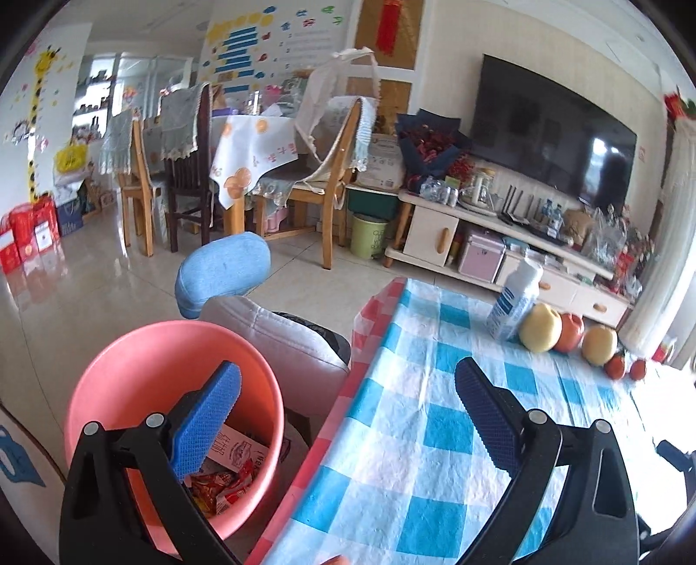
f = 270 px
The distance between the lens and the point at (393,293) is 0.5m.
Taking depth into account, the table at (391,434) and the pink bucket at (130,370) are 0.3m apart.
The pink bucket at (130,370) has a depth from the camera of 0.2m.
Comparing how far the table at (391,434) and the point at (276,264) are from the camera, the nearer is the table at (391,434).
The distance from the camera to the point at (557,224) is 1.2m.
